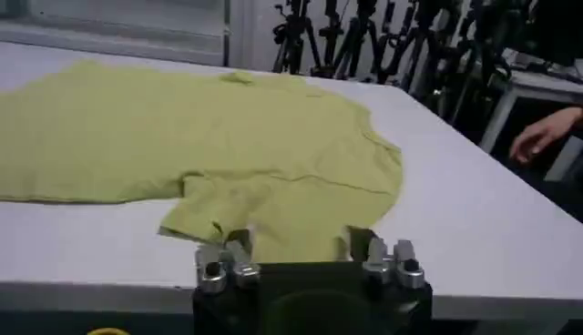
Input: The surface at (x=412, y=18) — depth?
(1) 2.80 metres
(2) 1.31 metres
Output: (2)
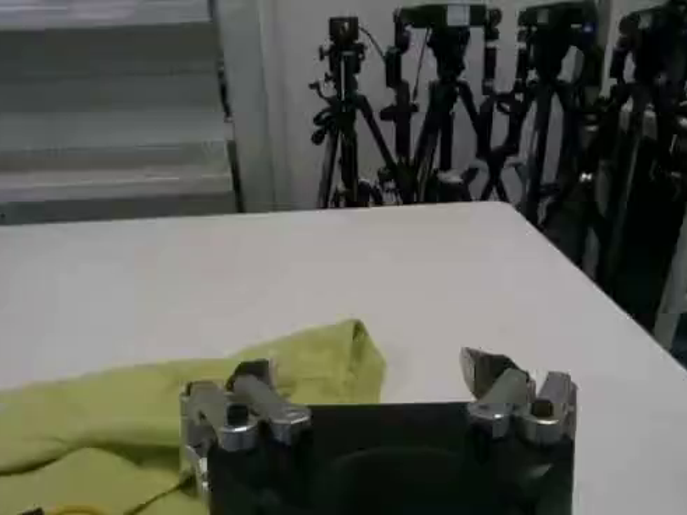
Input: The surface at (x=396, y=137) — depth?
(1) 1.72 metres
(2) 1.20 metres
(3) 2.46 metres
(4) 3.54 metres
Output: (2)
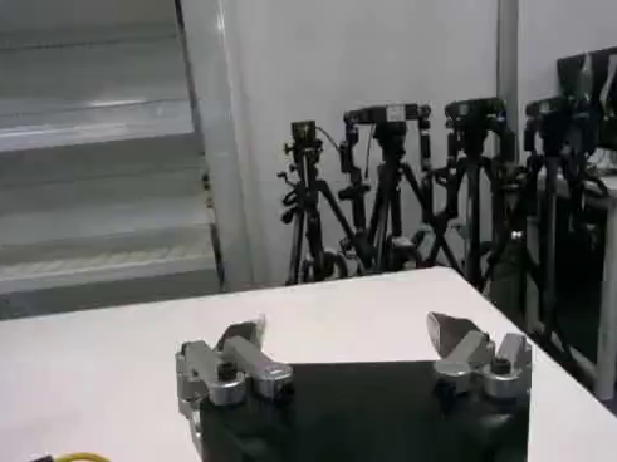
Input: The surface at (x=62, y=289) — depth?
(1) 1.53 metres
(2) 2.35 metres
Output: (1)
